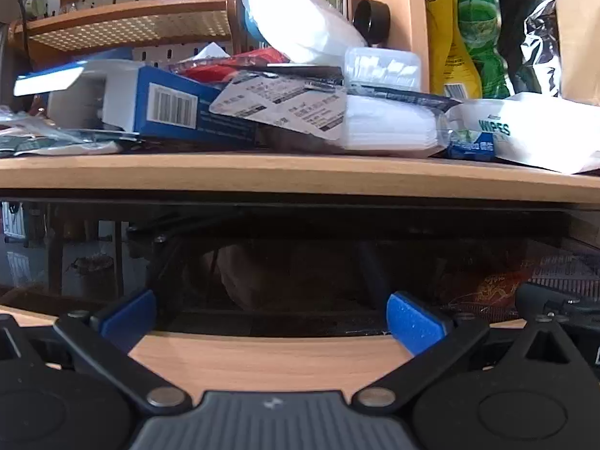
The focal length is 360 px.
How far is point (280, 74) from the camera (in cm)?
18.8
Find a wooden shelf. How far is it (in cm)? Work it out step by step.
Position in the image: (235, 169)
Opposite edges: (282, 192), (283, 154)
Size in the image = sqrt((283 - 282)^2 + (192 - 154)^2) = 38 px
Physical size: about 1.5 cm
Distance from the camera = focal length * physical size / size in the image = 360 * 1.5 / 38 = 14.2 cm
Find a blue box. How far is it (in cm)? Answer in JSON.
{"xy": [167, 109], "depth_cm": 14.9}
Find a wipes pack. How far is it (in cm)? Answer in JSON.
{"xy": [563, 133], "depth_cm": 16.7}
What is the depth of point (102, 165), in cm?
13.4
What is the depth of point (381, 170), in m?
0.138
